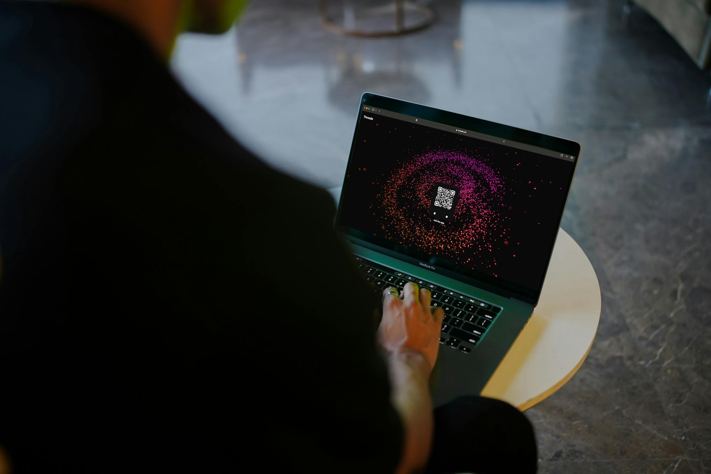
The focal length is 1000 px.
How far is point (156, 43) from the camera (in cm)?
88.4
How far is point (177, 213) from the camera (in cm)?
94.4
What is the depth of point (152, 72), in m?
0.892
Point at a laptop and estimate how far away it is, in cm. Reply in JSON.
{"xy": [455, 222], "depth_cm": 147.6}
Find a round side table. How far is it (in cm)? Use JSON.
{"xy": [550, 330], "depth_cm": 141.9}
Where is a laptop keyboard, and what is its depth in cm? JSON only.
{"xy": [453, 305], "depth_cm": 142.7}
